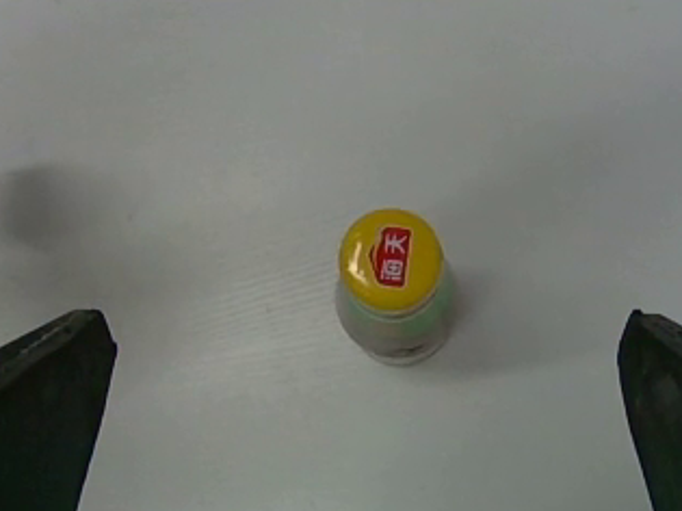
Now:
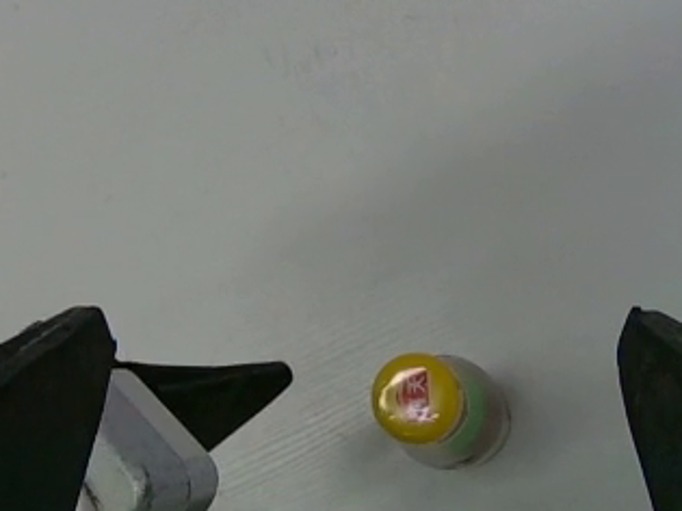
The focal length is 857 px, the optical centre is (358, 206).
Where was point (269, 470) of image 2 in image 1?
[180, 327]
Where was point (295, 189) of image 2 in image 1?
[271, 35]
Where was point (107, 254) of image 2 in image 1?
[45, 59]
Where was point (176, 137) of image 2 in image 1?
out of view
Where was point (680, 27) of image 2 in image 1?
out of view
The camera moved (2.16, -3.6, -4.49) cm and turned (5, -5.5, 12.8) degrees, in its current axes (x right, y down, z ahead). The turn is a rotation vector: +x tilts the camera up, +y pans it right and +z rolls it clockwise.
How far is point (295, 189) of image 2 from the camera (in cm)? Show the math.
Same point in image 1: (271, 35)
Lens distortion: small
With the camera's turn undone = (271, 35) rotated by (-5, 5.5, -12.8) degrees = (327, 126)
Disparity in y = 126 - 189 = -63 px
Pixels from centre = 126 - 206 = -80 px
Depth = (focal length * move down - pixels from centre * move ahead) / disparity = (857 * (-3.6) - (-80) * (-4.49)) / (-63) = (-3085.2 - 359.2) / (-63) = -3444.4 / (-63) = 54.7 cm
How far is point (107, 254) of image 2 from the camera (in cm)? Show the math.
Same point in image 1: (45, 59)
Lens distortion: small
With the camera's turn undone = (45, 59) rotated by (-5, 5.5, -12.8) degrees = (121, 199)
Disparity in y = 199 - 254 = -55 px
Pixels from centre = 199 - 206 = -7 px
Depth = (focal length * move down - pixels from centre * move ahead) / disparity = (857 * (-3.6) - (-7) * (-4.49)) / (-55) = (-3085.2 - 31.43) / (-55) = -3116.63 / (-55) = 56.7 cm
